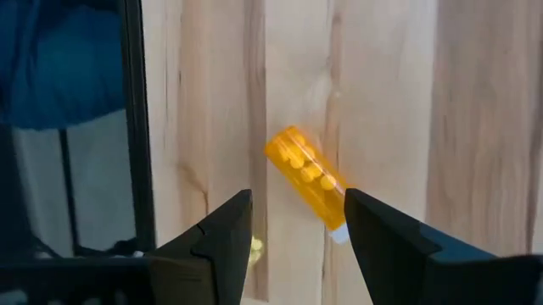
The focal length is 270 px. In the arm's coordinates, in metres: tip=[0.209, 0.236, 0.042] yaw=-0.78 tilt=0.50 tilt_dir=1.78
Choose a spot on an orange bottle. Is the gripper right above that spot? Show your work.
Orange bottle: pixel (307, 177)
Going straight down, the gripper lands at: (326, 183)
Offset right in the image ≈ -0.009 m
Offset up in the image ≈ 0.002 m
Image right, in the arm's axes = (cos(yaw), sin(yaw)) = (cos(-0.78), sin(-0.78)) = (0.711, -0.703)
Image up, in the arm's axes = (-sin(yaw), cos(yaw)) = (0.703, 0.711)
Move = offset right × image right + offset up × image up = -0.009 × (0.711, -0.703) + 0.002 × (0.703, 0.711) = (-0.005, 0.008) m
Target = tip + move = (0.209, 0.236) + (-0.005, 0.008) = (0.204, 0.244) m
Length of the move = √((-0.005)² + 0.008²) = 0.009 m
Lined up (within 0.02 m)? 0.009 < 0.02, so yes
